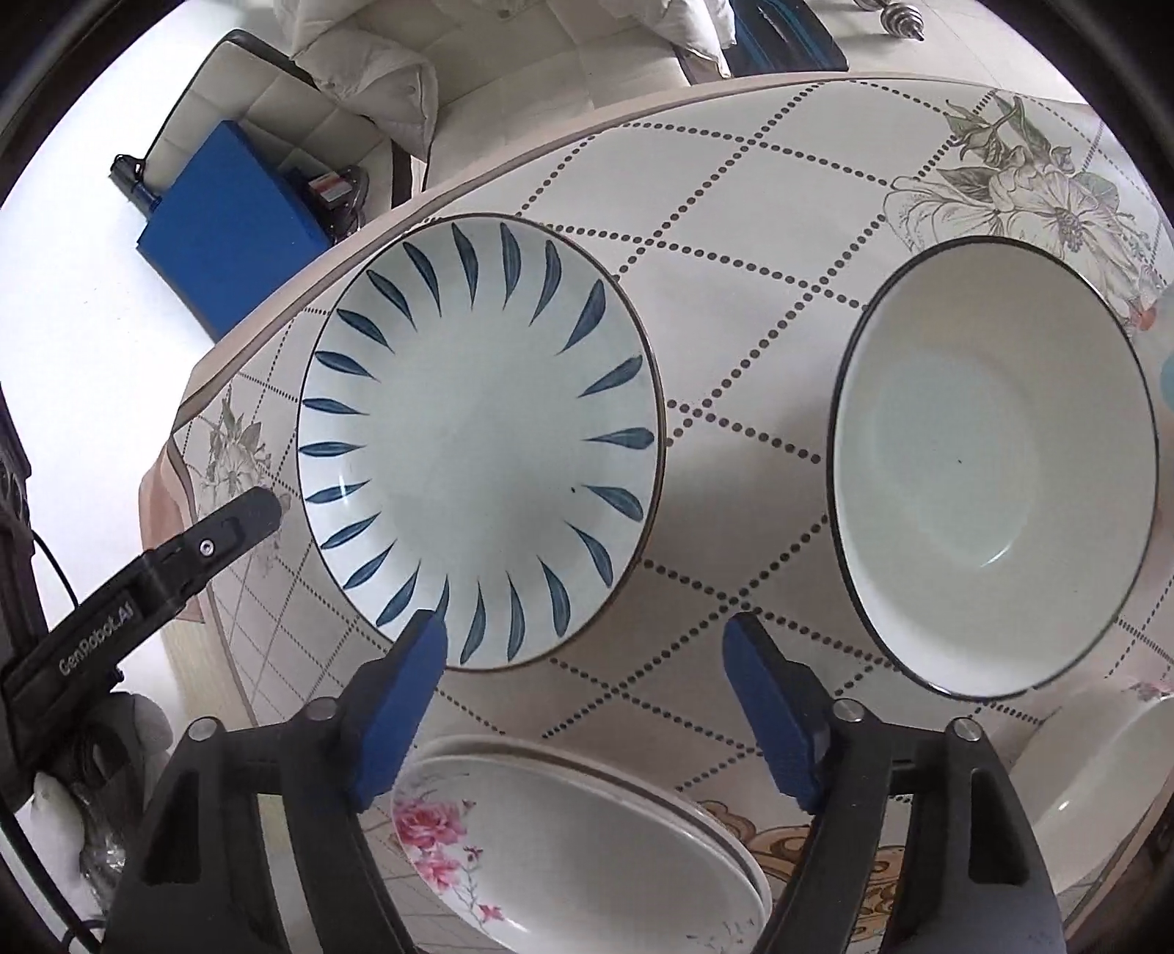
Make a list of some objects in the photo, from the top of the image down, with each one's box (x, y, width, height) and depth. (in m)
1. oval floral plate: [296, 216, 368, 453], 0.186 m
2. white ceramic bowl: [412, 735, 361, 173], 0.133 m

